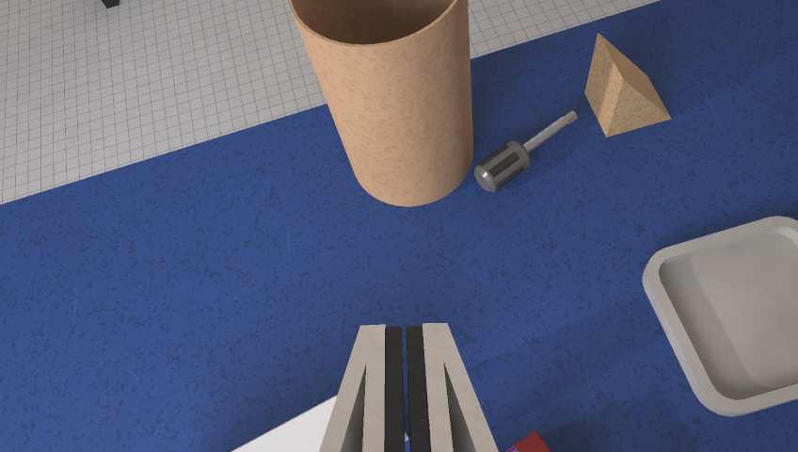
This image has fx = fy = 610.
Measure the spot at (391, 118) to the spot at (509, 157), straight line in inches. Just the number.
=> 4.8
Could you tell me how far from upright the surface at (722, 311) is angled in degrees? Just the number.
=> 90
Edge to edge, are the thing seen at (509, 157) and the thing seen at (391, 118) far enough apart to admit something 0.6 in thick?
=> No
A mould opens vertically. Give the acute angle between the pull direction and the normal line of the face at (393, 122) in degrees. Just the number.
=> 90
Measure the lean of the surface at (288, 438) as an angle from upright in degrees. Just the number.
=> 90
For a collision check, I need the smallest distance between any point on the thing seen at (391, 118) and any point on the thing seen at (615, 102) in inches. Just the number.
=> 4.0
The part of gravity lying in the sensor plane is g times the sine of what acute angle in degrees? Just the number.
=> 27
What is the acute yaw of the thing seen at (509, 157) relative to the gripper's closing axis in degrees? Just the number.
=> 35
